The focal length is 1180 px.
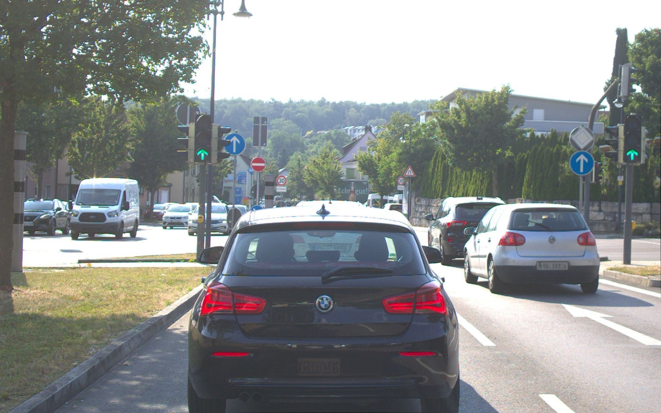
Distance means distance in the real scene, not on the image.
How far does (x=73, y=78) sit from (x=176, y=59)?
182cm

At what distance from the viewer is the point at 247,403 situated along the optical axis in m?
6.95

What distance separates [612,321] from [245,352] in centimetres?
876

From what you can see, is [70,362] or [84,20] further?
[84,20]

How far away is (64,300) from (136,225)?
105ft

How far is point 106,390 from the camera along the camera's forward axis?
30.1ft

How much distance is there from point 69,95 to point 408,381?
8980 millimetres

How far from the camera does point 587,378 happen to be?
10.0 m

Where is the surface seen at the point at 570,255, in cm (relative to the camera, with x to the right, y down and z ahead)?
(374, 82, 1825)

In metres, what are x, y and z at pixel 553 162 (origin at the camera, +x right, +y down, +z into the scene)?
(10.97, -1.94, 57.53)

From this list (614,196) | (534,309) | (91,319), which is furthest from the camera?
(614,196)

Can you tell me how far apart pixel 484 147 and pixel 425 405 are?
53735 millimetres

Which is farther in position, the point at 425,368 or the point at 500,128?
the point at 500,128

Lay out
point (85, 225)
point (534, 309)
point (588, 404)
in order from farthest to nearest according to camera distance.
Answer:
point (85, 225), point (534, 309), point (588, 404)

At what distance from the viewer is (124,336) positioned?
38.4 ft

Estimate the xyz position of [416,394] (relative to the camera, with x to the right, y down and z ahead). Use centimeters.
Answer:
(51, 112, 691)

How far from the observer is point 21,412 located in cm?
765

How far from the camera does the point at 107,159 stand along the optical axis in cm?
7519

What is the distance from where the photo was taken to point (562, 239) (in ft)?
59.8

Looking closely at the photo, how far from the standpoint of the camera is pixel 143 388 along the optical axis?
9.36 m

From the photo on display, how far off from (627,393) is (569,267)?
9004mm

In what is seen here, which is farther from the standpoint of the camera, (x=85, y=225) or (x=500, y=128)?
(x=500, y=128)

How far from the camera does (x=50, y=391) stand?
27.4ft
